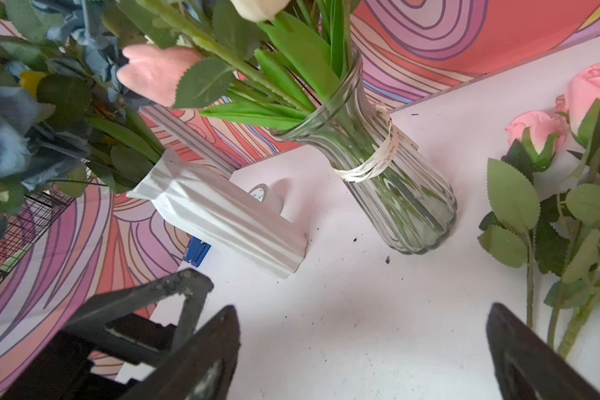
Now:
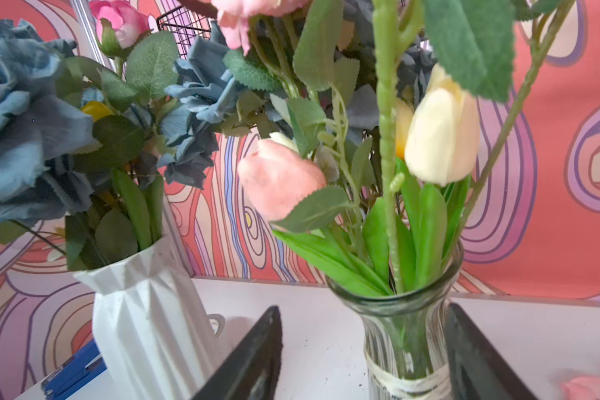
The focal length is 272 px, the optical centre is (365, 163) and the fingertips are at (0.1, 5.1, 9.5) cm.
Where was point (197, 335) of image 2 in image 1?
[234, 199]
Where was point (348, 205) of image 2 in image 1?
[232, 68]
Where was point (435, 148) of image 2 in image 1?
out of view
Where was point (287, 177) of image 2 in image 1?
[159, 70]
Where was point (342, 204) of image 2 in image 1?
[225, 70]
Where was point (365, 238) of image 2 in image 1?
[277, 85]
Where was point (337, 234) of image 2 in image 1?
[246, 93]
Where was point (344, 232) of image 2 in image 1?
[254, 89]
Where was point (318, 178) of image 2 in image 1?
[189, 58]
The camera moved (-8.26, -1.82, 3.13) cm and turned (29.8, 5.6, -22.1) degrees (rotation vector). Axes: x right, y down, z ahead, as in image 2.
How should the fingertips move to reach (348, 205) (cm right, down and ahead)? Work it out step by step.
In image 1: (232, 68)
Lens distortion: small
With the camera's turn undone = (232, 68) rotated by (-29.8, -5.6, 22.1) degrees = (229, 163)
Disparity in x = 229 - 348 = -119 px
Pixels from centre = 229 - 365 = -136 px
Depth = (focal length · move right - pixels from centre · move ahead) / disparity = (272 · (-8.26) - (-136) · 3.13) / (-119) = (-2246.72 - (-425.68)) / (-119) = -1821.04 / (-119) = 15.3 cm
Right of the camera ≈ -1.0 cm
Down from the camera ≈ 2.2 cm
From the fingertips = (right, down, depth) - fingertips = (-1.0, 2.2, 15.3) - (0.1, 5.1, 9.5) = (-1.1, -2.9, 5.8) cm
If I closed now, would that point be between the fingertips? no
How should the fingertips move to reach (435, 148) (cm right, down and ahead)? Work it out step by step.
In image 1: out of view, so can't triangulate
Depth ≈ 11.4 cm
Right of the camera = (x - centre x) · depth / focal length = (435 - 365) · 11.4 / 272 = 2.9 cm
Down from the camera = (y - centre y) · depth / focal length = (148 - 163) · 11.4 / 272 = -0.6 cm
From the fingertips = (right, down, depth) - fingertips = (2.9, -0.6, 11.4) - (0.1, 5.1, 9.5) = (2.8, -5.7, 1.9) cm
If I closed now, would that point be between the fingertips? no
